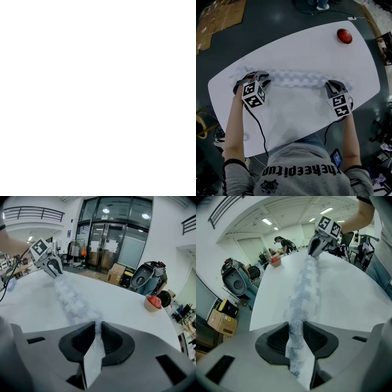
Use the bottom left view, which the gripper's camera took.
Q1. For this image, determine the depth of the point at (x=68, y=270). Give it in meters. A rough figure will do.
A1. It's about 2.61 meters away.

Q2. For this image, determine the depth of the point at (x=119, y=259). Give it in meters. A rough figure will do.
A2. It's about 2.32 meters away.

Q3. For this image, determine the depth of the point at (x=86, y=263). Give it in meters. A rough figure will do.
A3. It's about 3.10 meters away.

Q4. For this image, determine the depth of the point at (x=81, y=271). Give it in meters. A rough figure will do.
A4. It's about 2.69 meters away.

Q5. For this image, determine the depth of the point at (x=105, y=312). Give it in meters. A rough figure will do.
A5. It's about 0.20 meters away.

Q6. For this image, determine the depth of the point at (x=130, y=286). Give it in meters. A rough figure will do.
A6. It's about 2.30 meters away.

